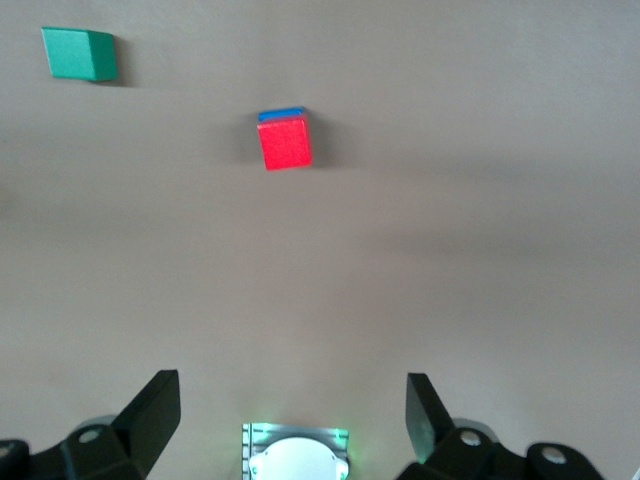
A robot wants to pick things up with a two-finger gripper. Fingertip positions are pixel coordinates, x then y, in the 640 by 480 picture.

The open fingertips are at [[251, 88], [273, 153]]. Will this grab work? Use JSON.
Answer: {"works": false, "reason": "finger_hits_object"}

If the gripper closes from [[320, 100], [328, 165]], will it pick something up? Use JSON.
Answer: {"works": false, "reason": "misses"}

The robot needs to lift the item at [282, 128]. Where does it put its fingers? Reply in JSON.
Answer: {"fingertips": [[255, 142], [319, 133]]}

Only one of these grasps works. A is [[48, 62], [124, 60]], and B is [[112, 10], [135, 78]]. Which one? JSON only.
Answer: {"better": "A", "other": "misses"}

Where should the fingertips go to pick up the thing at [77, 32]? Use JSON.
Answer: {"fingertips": [[83, 94], [91, 13]]}

